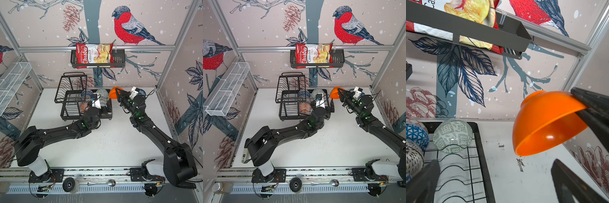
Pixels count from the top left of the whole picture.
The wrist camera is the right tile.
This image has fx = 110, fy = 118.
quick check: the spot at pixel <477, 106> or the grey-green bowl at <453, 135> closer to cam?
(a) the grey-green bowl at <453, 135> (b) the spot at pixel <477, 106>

a

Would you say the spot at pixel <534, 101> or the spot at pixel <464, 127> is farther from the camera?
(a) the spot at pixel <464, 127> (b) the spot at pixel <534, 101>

a

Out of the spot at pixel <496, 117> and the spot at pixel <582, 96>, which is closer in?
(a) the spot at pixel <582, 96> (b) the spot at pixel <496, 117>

a

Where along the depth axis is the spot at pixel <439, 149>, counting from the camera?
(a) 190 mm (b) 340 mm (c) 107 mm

b

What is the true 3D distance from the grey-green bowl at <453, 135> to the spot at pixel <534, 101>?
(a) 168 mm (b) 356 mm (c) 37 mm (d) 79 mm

b

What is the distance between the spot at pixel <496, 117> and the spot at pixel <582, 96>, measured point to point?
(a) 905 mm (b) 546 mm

b

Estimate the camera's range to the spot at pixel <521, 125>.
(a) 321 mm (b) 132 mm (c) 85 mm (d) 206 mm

b

